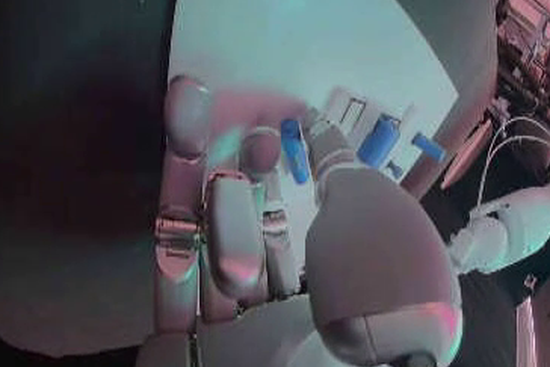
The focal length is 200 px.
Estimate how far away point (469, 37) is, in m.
0.192
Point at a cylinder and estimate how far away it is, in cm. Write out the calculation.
Position in the image: (380, 138)
Endpoints: (369, 134), (393, 148)
Span in the image = sqrt((393 - 369)**2 + (148 - 134)**2) = 28 px
Real span ~ 2.4 cm
Distance = focal length * real span / span in the image = 200 * 2.4 / 28 = 17.1 cm
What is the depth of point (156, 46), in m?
0.071
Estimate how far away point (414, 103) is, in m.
0.211
